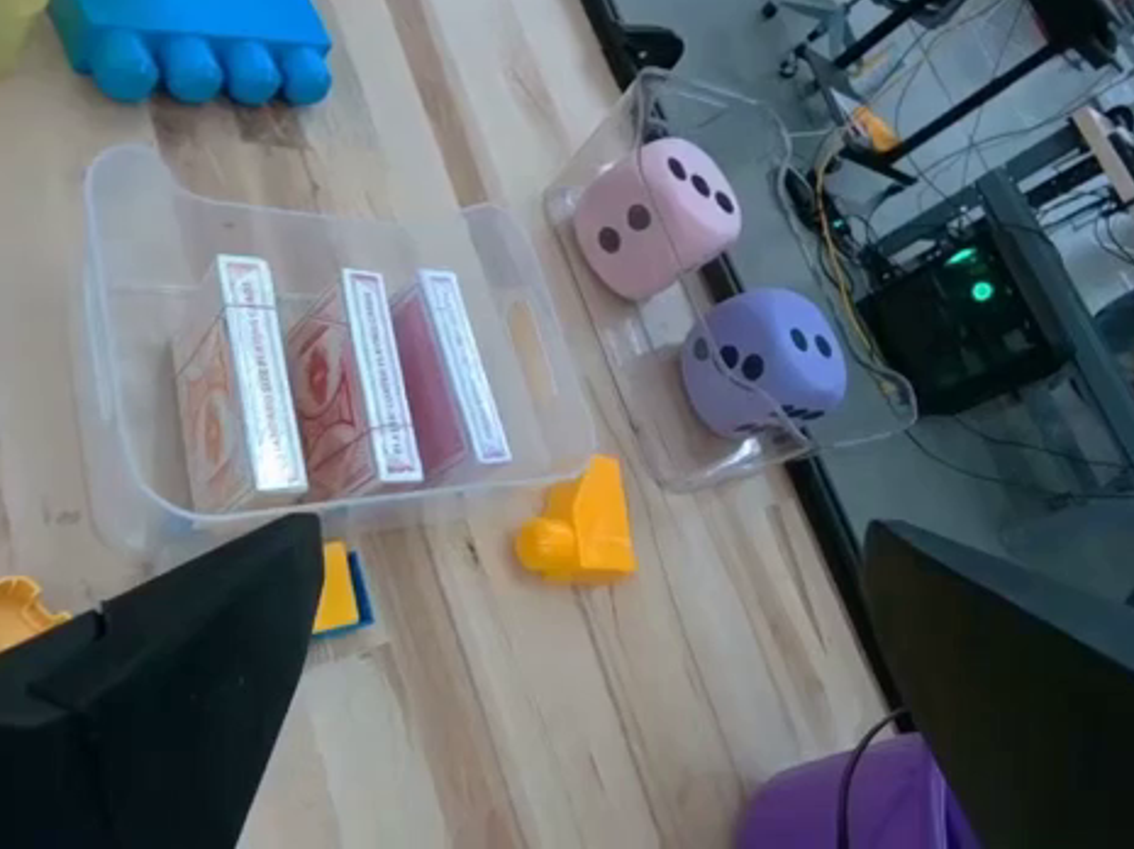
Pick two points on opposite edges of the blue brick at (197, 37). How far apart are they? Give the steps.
Real span ≈ 13.1 cm
Opposite edges: (62, 37), (330, 37)
Span in the image = 330 - 62 = 268 px
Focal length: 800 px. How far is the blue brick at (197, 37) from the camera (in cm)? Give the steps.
Depth = focal length × real span / span in the image = 800 × 13.1 / 268 = 39.1 cm
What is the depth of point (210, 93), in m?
0.39
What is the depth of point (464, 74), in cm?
54.6
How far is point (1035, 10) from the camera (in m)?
2.82
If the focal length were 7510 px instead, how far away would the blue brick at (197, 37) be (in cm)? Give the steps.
Depth = focal length × real span / span in the image = 7510 × 13.1 / 268 = 367.1 cm
